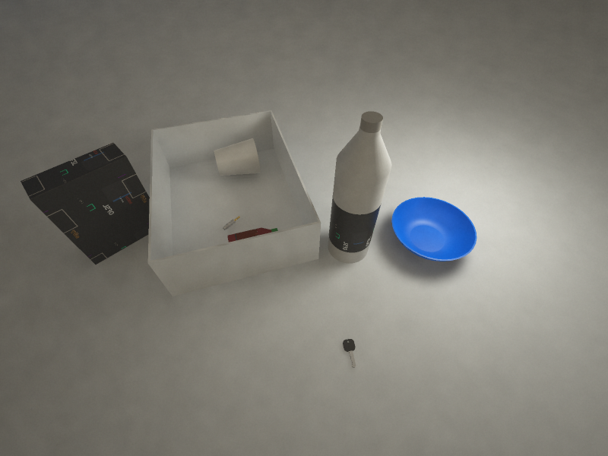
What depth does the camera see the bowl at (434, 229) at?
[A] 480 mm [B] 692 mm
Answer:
[B] 692 mm
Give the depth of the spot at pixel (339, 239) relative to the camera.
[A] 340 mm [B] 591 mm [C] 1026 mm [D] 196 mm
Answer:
[B] 591 mm
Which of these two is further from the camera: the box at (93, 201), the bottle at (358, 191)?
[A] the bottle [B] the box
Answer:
[B] the box
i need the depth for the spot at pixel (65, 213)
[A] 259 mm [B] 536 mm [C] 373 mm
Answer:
[B] 536 mm
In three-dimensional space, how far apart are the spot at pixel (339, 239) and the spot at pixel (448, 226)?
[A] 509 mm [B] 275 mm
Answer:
[B] 275 mm
